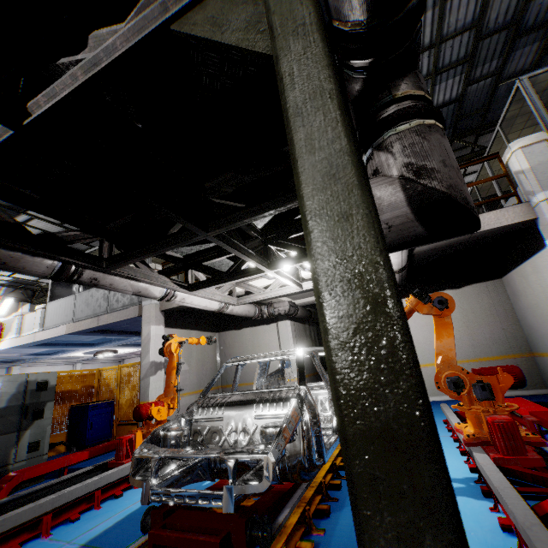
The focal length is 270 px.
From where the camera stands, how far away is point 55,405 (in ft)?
26.2

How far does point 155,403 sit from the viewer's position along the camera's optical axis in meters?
5.42

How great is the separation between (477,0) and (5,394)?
14.6 metres

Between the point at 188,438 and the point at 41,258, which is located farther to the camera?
the point at 41,258

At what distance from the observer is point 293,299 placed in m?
10.7

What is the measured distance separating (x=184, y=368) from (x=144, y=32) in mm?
10013

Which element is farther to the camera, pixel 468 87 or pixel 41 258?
pixel 468 87

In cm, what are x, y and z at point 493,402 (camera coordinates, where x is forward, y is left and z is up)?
(372, -298, -174)

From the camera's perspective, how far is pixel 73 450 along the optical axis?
295 inches

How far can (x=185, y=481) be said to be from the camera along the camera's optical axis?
294 cm

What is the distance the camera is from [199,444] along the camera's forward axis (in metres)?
3.44

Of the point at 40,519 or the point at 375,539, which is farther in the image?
the point at 40,519

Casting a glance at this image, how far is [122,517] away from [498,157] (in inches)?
371

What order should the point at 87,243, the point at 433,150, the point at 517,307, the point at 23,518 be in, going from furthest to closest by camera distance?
the point at 87,243 > the point at 517,307 > the point at 23,518 > the point at 433,150

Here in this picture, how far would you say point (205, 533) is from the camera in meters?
2.27

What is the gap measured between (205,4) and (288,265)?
162 inches

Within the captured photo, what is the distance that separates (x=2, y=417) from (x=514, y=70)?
1674cm

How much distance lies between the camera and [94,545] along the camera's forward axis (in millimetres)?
3035

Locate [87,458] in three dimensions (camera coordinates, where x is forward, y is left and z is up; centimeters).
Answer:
(478, 325, -322)

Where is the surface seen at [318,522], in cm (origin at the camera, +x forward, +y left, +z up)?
(293, -47, -266)

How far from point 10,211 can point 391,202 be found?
1586 centimetres

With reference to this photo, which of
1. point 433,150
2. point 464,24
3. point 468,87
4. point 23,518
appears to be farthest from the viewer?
point 468,87

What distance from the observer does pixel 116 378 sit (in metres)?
8.88
